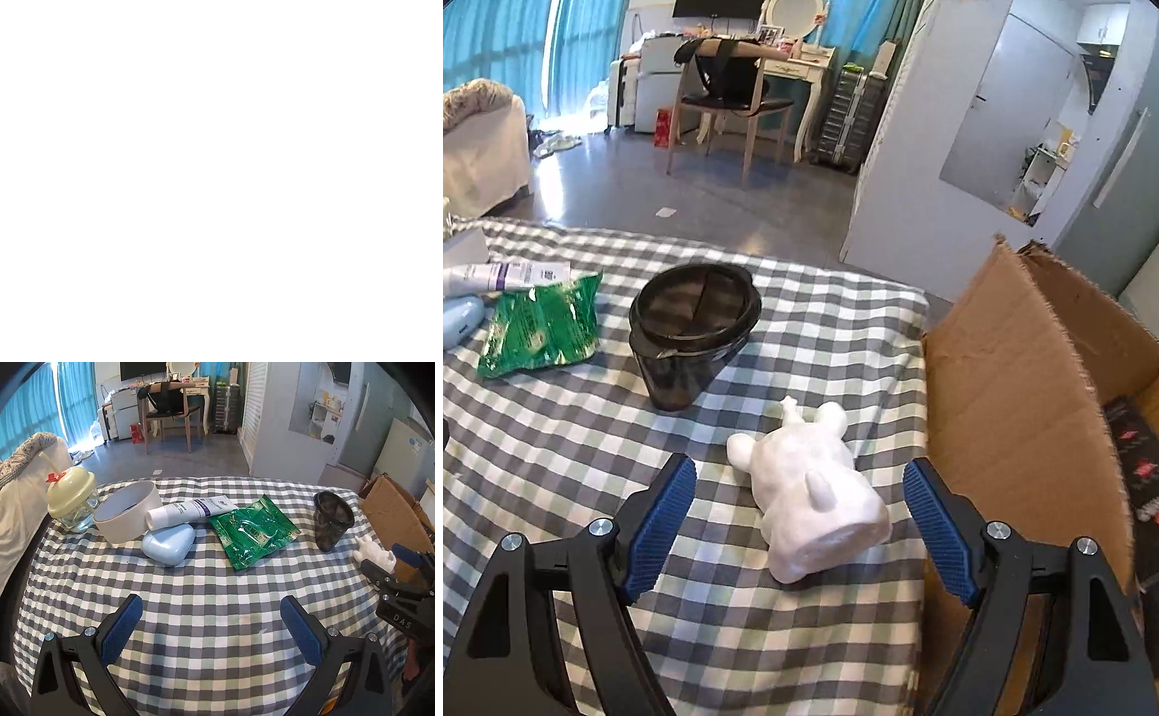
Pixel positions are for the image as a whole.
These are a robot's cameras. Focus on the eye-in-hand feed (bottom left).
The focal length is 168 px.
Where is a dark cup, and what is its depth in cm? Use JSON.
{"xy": [331, 523], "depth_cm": 14.7}
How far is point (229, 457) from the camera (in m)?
1.380
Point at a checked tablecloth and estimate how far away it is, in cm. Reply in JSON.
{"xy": [207, 607], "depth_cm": 13.8}
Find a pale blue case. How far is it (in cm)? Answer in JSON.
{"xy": [169, 544], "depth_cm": 15.3}
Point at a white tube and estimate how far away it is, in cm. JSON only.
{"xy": [188, 510], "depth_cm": 16.2}
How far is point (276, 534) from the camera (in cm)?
17.5
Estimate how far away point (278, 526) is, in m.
0.179
